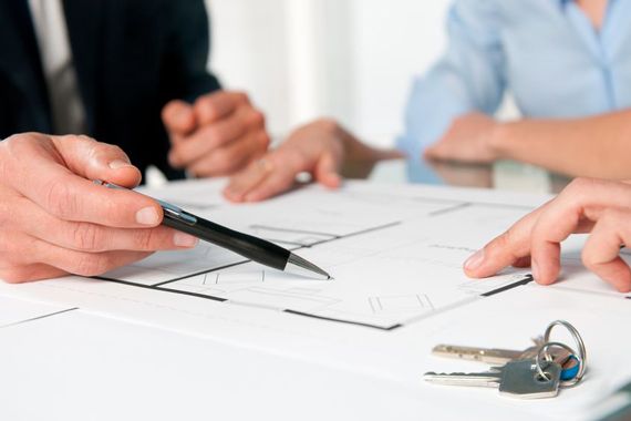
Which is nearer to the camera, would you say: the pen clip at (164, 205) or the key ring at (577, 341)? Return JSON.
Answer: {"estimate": "key ring"}
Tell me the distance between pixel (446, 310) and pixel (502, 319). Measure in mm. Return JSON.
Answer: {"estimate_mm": 29}
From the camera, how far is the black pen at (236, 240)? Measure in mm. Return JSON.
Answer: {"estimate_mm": 688}
